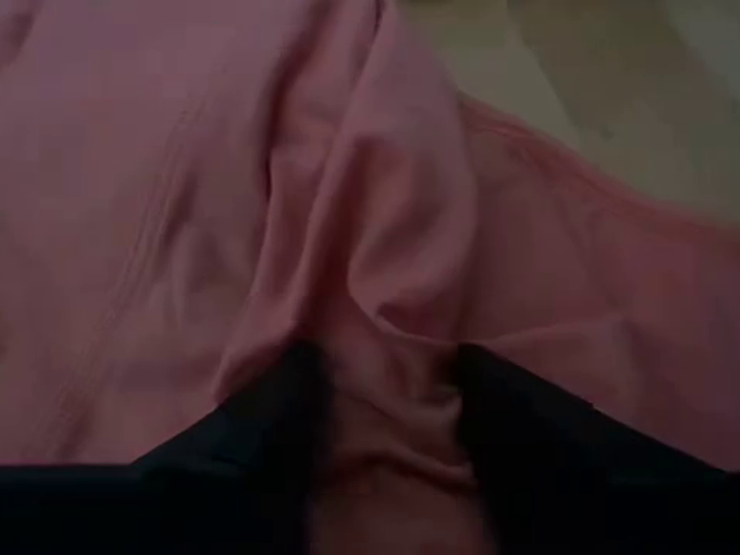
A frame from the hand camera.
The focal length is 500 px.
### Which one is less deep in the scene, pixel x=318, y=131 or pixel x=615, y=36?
Going with pixel x=318, y=131.

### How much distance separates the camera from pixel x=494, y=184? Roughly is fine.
About 12 cm.

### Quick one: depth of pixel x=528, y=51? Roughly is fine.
Roughly 14 cm from the viewpoint.

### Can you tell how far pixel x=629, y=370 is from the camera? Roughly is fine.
It's 11 cm away.

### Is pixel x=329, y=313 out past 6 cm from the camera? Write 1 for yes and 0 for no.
1

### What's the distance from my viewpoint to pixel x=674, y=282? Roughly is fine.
I'd say 12 cm.

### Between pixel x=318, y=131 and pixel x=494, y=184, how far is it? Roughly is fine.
Roughly 4 cm in a straight line.

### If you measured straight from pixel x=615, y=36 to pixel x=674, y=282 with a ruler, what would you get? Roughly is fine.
I get 7 cm.

